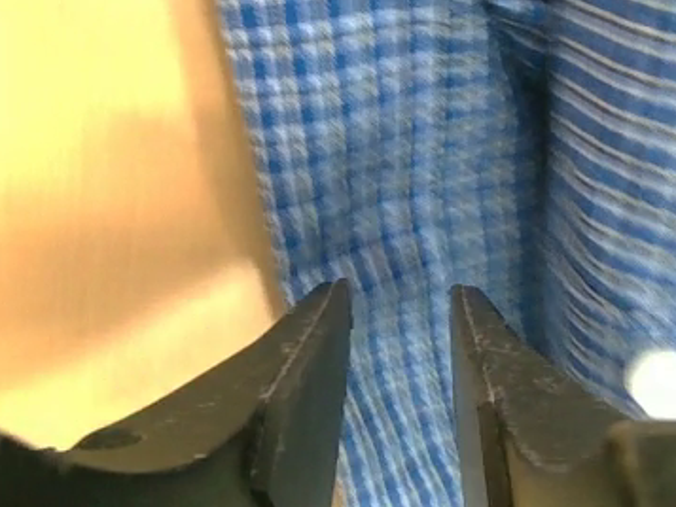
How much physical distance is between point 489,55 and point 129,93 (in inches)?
2.88

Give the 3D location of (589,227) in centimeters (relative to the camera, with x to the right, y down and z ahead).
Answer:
(5.1, -0.5, 14.5)

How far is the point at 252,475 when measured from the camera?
0.08 metres

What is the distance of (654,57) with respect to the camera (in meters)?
0.12

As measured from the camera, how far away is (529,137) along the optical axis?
16.5cm

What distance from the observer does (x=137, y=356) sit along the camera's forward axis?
0.541ft

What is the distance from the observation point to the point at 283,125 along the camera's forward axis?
145mm

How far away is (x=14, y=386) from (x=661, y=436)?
5.69 inches

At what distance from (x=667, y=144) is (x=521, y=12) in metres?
0.04

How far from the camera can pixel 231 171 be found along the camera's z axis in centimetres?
16.0

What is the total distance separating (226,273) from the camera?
16.8 cm

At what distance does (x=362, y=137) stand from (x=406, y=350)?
0.06m

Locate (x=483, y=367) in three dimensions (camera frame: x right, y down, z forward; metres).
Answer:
(0.019, 0.015, 0.097)

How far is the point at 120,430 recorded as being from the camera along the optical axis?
8.1 cm

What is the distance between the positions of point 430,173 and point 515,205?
0.079ft

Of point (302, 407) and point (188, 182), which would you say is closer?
point (302, 407)

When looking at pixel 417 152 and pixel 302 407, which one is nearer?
pixel 302 407

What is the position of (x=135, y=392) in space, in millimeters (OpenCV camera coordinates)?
(-43, 30, 168)

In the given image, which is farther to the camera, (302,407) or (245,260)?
(245,260)

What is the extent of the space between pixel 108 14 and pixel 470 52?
71 millimetres

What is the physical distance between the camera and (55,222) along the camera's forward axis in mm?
145
